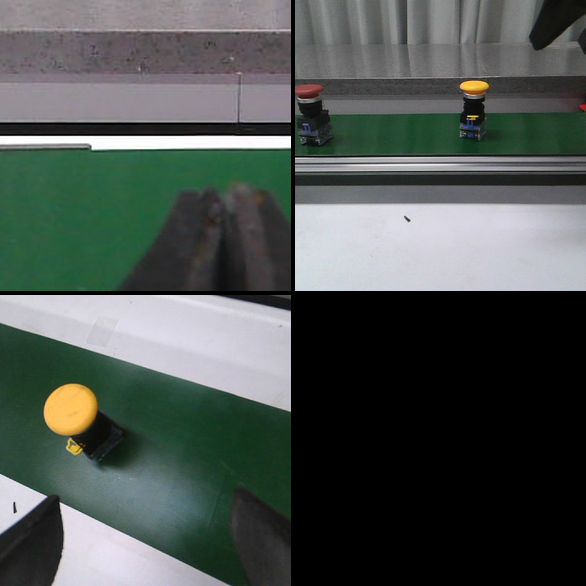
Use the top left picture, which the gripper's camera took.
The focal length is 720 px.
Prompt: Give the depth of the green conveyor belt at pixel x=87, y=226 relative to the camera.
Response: about 0.379 metres

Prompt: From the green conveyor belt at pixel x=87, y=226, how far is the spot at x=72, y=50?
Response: about 0.252 metres

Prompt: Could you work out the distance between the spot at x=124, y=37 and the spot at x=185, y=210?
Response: about 0.488 metres

